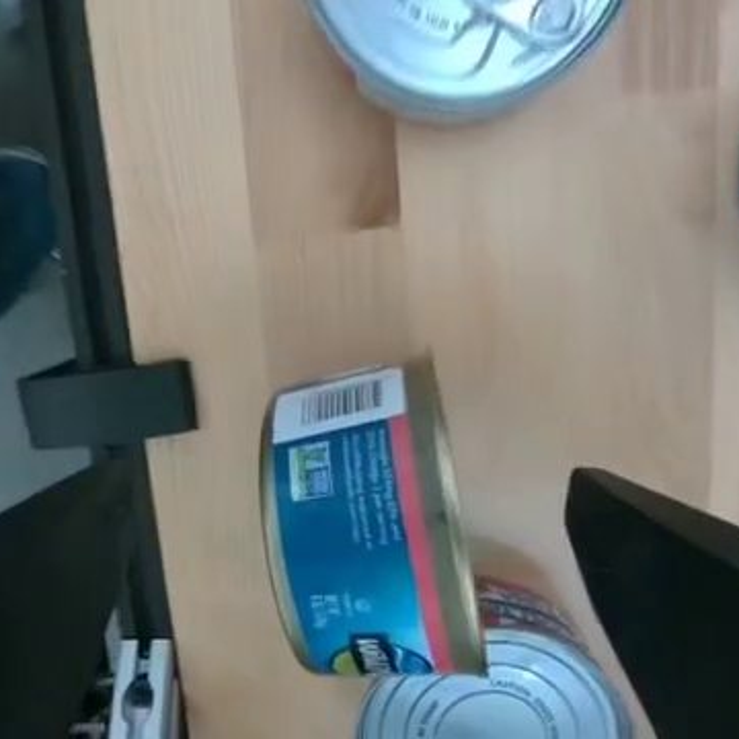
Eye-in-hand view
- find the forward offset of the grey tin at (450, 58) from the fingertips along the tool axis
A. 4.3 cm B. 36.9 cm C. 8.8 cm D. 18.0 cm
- C
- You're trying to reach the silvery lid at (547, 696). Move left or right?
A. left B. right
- B
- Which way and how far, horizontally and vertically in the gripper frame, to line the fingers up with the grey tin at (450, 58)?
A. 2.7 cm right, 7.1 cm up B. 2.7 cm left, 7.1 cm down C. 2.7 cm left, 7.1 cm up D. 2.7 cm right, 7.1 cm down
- A
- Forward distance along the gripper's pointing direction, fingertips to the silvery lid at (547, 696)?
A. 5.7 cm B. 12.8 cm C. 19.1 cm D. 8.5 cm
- A
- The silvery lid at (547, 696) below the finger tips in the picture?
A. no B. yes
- B
